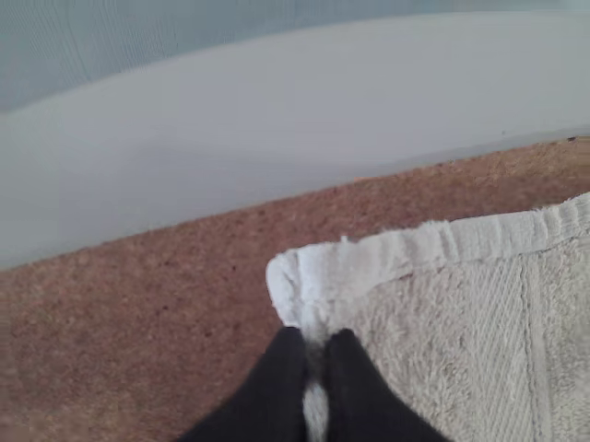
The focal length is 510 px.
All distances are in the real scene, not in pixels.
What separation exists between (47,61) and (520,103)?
0.488 ft

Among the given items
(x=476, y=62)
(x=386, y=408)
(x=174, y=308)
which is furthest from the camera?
(x=476, y=62)

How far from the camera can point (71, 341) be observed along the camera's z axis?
0.370 ft

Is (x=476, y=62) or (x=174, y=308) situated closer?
(x=174, y=308)

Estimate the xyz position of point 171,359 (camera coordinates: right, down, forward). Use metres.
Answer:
(-0.035, 0.032, 0.116)

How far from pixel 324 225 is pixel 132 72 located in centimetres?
7.0

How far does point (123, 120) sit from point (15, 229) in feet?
0.145

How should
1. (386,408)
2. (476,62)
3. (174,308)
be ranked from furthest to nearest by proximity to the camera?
(476,62) → (174,308) → (386,408)

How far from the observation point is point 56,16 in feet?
0.428

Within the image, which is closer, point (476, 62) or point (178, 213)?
point (178, 213)

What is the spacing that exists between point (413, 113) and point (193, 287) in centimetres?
7.6

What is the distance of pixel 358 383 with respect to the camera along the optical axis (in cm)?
8.3

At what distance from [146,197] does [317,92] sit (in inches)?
2.13

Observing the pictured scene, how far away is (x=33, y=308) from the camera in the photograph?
113 millimetres

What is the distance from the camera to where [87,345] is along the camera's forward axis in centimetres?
11.3

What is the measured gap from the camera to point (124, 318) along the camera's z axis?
0.116 meters

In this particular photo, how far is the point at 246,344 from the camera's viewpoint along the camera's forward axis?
0.119 m

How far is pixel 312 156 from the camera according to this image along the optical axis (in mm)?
131

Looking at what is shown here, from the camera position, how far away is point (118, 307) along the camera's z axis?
116 mm

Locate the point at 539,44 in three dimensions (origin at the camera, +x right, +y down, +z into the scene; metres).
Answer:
(0.078, -0.065, 0.152)

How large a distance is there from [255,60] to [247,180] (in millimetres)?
36

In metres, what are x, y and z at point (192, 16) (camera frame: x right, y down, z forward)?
(-0.038, -0.064, 0.136)

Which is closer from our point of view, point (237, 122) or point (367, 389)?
point (367, 389)
